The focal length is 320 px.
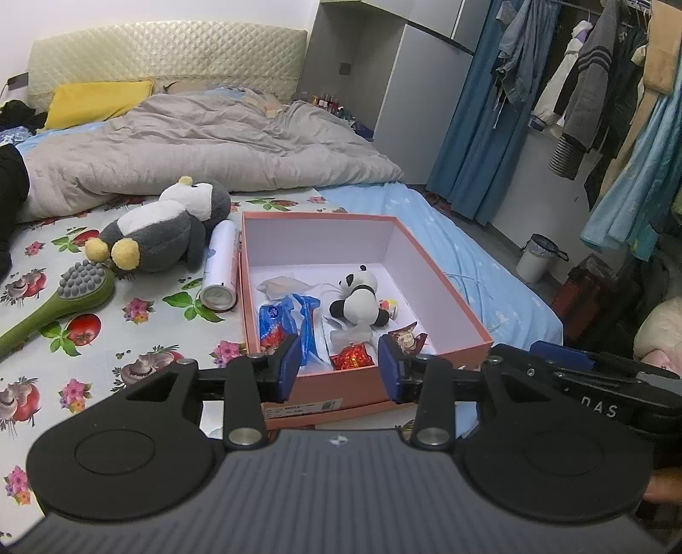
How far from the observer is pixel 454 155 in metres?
2.405

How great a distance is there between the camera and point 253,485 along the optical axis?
0.045 metres

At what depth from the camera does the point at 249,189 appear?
0.818 metres

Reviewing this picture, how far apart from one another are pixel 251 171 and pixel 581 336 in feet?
5.795

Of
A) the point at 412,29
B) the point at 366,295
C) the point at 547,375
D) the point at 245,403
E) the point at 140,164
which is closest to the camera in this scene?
the point at 245,403

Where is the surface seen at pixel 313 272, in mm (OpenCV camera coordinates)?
(-54, 11, 637)

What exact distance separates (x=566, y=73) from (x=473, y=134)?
3.758 ft

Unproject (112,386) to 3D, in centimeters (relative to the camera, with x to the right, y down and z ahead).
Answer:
(-31.8, 16.7, 33.8)

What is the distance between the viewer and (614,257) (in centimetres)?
149.2

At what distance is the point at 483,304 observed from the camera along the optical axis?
2.105 feet

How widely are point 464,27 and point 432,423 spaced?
2.559 m

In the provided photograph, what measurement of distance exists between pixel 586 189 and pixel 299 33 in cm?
192.9

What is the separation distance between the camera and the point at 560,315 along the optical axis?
4.723 ft

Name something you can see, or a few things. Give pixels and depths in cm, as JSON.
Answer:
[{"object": "pink open box", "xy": [367, 386], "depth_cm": 35.2}, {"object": "grey duvet", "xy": [205, 149], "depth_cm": 76.3}, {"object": "green massage brush", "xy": [68, 296], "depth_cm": 38.3}, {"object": "small panda plush", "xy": [358, 298], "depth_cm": 52.2}, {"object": "bin", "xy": [537, 256], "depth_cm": 187.3}, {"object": "white spray can", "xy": [222, 266], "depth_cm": 51.2}]

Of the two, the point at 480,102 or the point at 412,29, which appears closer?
the point at 412,29

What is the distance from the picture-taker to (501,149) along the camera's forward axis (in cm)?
203.5

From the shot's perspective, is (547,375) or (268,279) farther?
(268,279)

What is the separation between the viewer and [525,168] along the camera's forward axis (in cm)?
204.3
